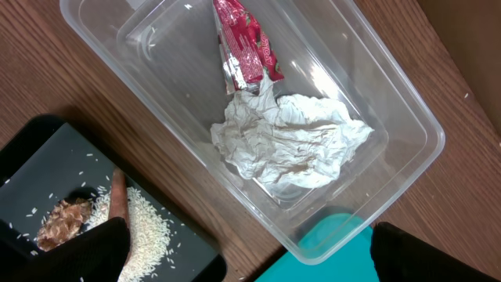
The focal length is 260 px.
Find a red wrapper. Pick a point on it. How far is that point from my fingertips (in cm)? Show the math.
Where the fingertips would meet: at (249, 232), depth ≈ 9.5 cm
Red wrapper: at (247, 54), depth ≈ 27.1 cm
Ahead = object depth − fingertip depth = 27.1 − 9.5 = 17.6 cm
Right of the fingertips ≈ -0.4 cm
Down from the fingertips ≈ -12.7 cm
Straight-line distance = √(ahead² + right² + down²) = √(17.6² + (-0.4)² + (-12.7)²) = 21.7 cm
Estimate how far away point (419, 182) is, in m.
0.36
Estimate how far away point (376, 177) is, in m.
0.34
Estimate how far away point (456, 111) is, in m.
0.36
